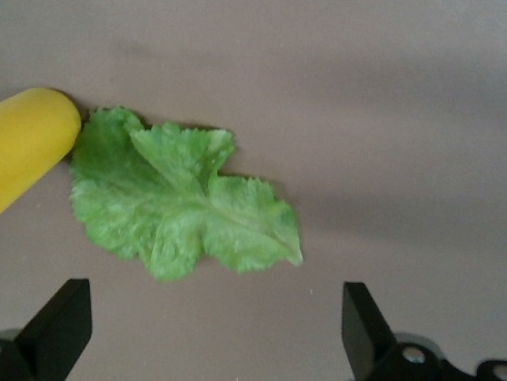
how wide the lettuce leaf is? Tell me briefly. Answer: Side to side, the width of the lettuce leaf is about 4.0 inches.
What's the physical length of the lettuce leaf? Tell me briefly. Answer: The actual length of the lettuce leaf is close to 6.2 inches.
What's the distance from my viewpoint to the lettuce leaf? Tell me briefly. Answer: In this image, the depth of the lettuce leaf is roughly 11.4 inches.
